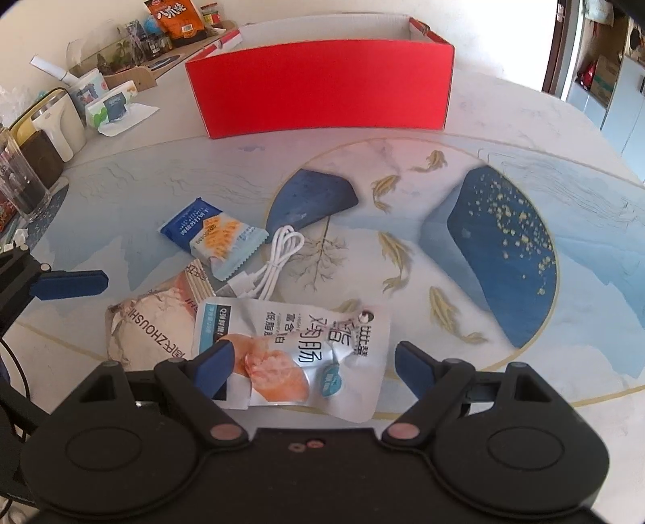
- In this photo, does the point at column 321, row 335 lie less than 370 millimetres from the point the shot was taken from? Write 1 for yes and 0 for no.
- 1
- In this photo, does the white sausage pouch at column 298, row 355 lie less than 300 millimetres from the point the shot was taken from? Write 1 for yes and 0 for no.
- 1
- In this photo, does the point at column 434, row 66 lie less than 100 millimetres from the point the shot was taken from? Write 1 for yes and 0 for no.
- 0
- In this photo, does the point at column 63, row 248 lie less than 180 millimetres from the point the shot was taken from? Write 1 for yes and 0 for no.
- 0
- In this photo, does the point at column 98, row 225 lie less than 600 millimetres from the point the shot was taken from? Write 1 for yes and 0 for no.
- 1
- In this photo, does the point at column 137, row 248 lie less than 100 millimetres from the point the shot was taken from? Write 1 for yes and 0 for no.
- 0
